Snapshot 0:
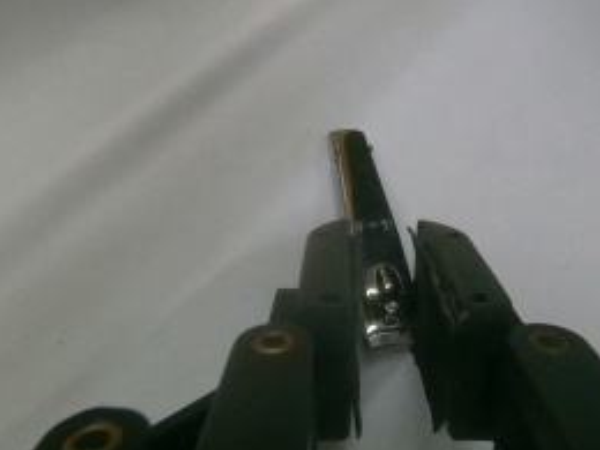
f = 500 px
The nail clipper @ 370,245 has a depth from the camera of 0.097 metres.
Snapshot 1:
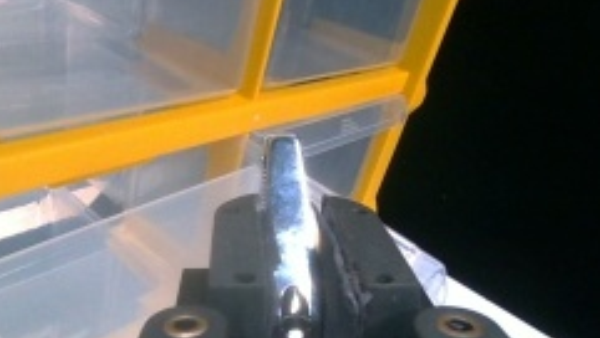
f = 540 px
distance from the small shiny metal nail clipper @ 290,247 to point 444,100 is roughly 1.023 metres
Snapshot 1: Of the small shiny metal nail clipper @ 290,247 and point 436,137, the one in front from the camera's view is the small shiny metal nail clipper @ 290,247.
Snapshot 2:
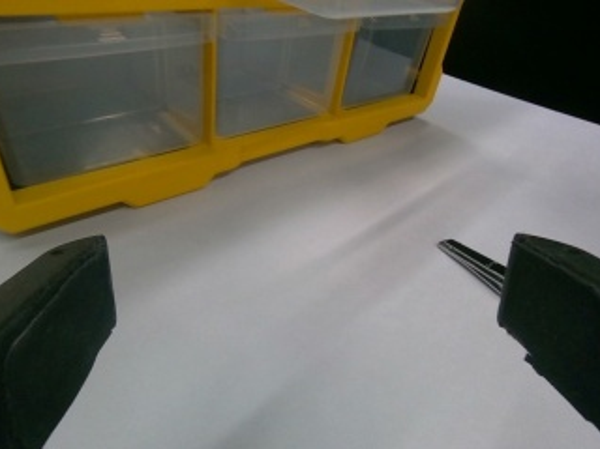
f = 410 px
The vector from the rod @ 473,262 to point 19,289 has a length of 0.239 metres.
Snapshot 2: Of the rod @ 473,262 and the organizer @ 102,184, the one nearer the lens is the organizer.
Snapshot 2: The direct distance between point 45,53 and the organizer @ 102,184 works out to 0.071 metres.
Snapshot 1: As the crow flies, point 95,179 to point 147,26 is 0.052 metres.
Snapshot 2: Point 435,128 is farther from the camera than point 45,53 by 0.250 metres.
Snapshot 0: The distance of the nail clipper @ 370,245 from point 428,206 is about 0.036 metres.
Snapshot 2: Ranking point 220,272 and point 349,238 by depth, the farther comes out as point 349,238.
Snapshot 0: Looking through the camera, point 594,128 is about 0.145 metres away.
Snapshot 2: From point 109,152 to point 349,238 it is 0.151 metres.
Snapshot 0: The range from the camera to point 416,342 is 0.089 metres.
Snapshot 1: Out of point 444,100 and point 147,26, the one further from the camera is point 444,100.
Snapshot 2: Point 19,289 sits 0.063 metres from the camera.
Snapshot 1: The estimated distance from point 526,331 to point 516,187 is 0.579 metres.
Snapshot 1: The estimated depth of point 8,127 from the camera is 0.130 metres.
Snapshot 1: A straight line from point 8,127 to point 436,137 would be 1.022 metres long.
